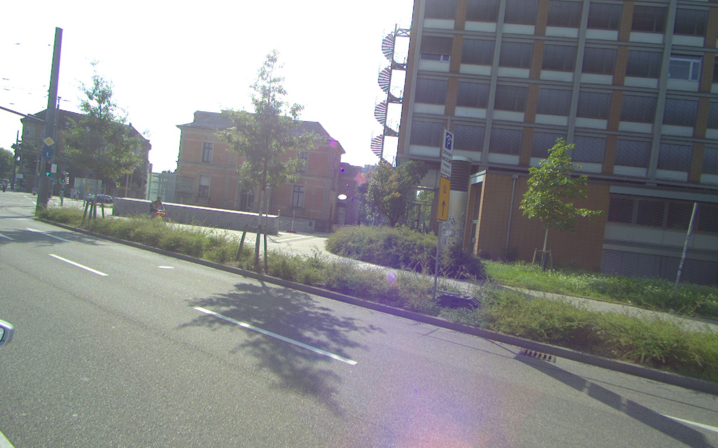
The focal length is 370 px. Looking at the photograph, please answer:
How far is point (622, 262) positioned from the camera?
63.7 ft

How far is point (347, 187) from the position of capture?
7469cm

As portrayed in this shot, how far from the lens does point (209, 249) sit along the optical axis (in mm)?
12577

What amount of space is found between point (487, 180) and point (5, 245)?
64.3 feet

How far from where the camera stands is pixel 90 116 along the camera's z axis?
16.9m

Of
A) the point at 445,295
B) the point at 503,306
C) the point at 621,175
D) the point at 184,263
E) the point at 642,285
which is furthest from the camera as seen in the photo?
the point at 621,175

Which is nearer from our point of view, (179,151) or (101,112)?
(101,112)

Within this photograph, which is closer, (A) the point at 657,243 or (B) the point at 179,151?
(A) the point at 657,243

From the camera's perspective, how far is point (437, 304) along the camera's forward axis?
753 centimetres

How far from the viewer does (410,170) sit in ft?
94.5

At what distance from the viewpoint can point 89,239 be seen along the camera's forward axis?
1351 cm

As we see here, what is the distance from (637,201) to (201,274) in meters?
21.2

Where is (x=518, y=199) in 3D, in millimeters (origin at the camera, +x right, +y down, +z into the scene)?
(8550, -1779, 20018)

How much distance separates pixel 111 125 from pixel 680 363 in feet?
69.9

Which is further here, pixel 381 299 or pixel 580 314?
pixel 381 299

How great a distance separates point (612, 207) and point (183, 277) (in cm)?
2080

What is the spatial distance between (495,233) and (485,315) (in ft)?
46.9

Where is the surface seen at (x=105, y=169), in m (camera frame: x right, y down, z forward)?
(-12.03, -2.95, 17.41)

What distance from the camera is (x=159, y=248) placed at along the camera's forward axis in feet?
41.5

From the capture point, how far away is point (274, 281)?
9105 millimetres

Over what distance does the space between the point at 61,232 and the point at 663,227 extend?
28.1 metres

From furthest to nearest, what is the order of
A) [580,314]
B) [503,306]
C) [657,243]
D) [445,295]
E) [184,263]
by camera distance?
[657,243]
[184,263]
[445,295]
[503,306]
[580,314]

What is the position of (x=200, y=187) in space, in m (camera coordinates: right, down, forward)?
(-20.51, -5.69, 47.24)
